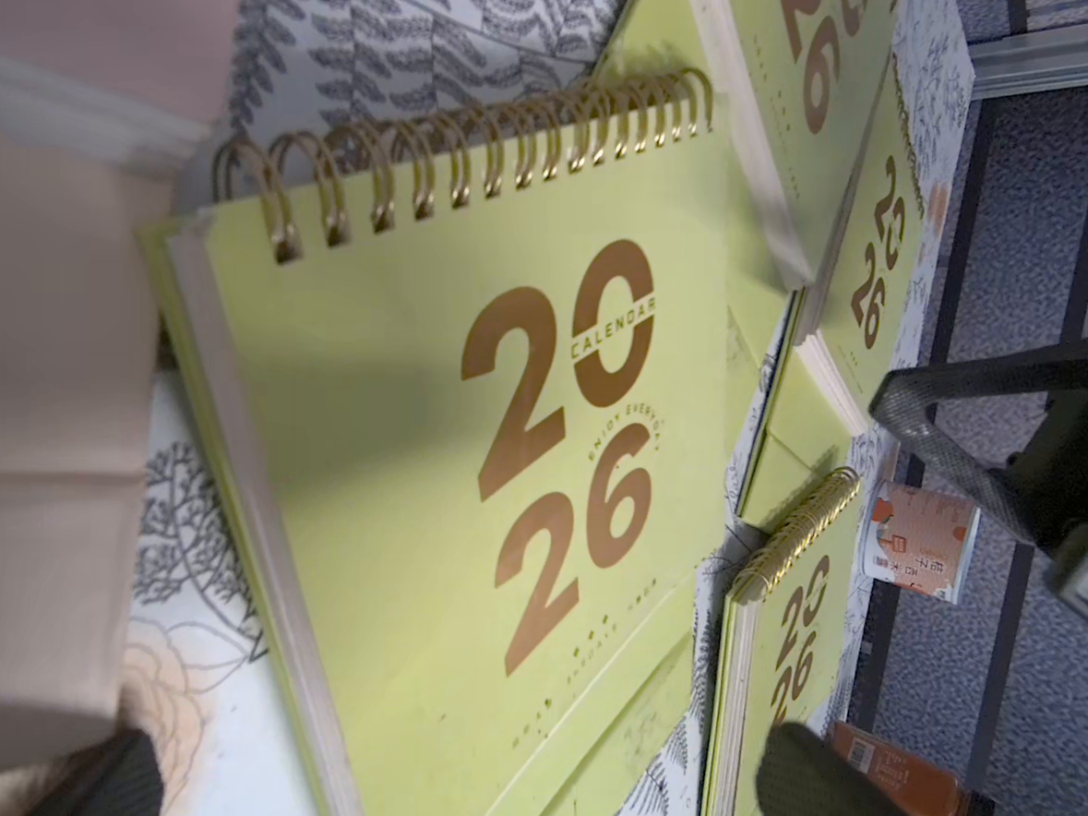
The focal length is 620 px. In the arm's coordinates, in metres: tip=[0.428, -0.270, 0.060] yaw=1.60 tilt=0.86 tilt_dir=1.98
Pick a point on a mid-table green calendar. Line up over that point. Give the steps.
Mid-table green calendar: at (469, 474)
Spot straight below the gripper: (366, 691)
Offset right in the image ≈ 0.027 m
Offset up in the image ≈ 0.031 m
Image right, in the arm's axes = (cos(yaw), sin(yaw)) = (cos(1.60), sin(1.60)) = (-0.029, 1.000)
Image up, in the arm's axes = (-sin(yaw), cos(yaw)) = (-1.000, -0.029)
Move = offset right · image right + offset up · image up = 0.027 · (-0.029, 1.000) + 0.031 · (-1.000, -0.029) = (-0.032, 0.026) m
New position = tip + move = (0.428, -0.270) + (-0.032, 0.026) = (0.396, -0.244) m
Length of the move = √((-0.032)² + 0.026²) = 0.041 m
Already lined up (within 0.02 m)? 0.041 ≥ 0.02, so no
